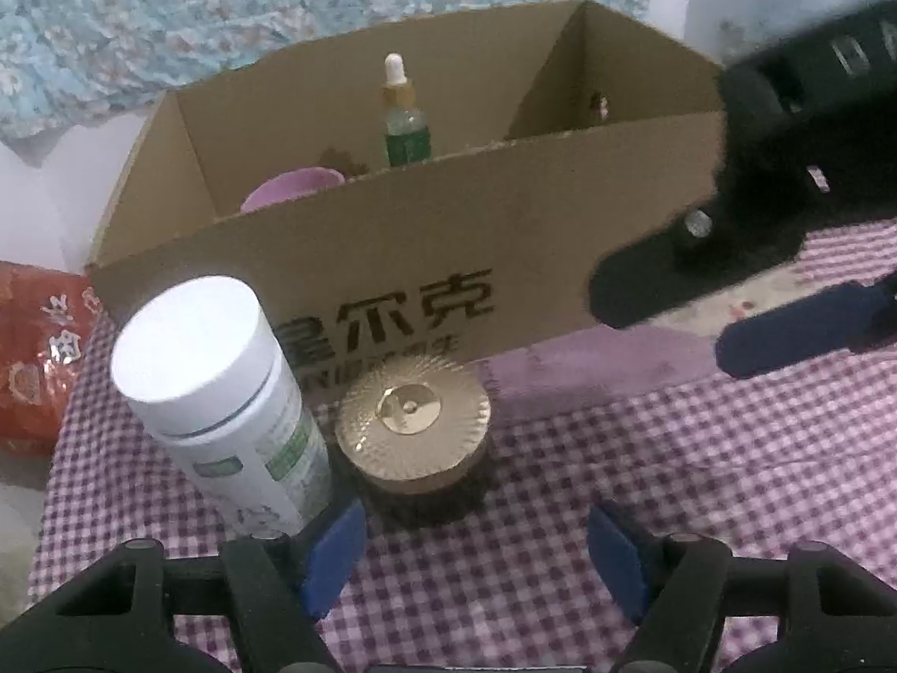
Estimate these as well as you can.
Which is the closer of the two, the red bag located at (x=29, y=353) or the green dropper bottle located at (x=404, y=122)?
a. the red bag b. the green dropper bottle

b

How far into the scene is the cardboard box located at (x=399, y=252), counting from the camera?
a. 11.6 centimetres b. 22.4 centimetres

b

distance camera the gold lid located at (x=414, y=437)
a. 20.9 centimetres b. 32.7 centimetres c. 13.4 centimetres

a

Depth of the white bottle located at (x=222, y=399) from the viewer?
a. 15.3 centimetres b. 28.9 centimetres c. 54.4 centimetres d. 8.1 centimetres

a

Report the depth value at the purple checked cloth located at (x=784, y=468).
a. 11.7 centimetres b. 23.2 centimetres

b

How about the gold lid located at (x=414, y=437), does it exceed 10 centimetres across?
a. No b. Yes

a

